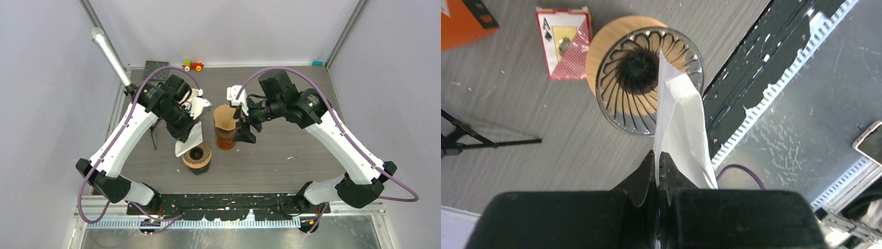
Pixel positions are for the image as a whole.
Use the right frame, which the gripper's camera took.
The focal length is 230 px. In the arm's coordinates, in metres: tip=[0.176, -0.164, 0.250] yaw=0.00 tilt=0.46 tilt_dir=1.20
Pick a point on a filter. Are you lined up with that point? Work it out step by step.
Filter: at (681, 117)
Going straight down, the gripper lands at: (638, 90)
Offset right in the picture ≈ 0.015 m
Offset up in the picture ≈ 0.026 m, after correcting for the viewing angle (in raw pixels, the point is below the landing spot)
Picture right, in the arm's axes = (cos(yaw), sin(yaw)) = (cos(0.00), sin(0.00)) = (1.000, 0.000)
Picture up, in the arm's axes = (-sin(yaw), cos(yaw)) = (0.000, 1.000)
Move = offset right × picture right + offset up × picture up = 0.015 × (1.000, 0.000) + 0.026 × (0.000, 1.000) = (0.015, 0.026) m
Goal = tip + move = (0.176, -0.164) + (0.015, 0.026) = (0.191, -0.138) m
Length of the move = √(0.015² + 0.026²) = 0.030 m
Lined up (within 0.02 m)? 0.030 ≥ 0.02, so no
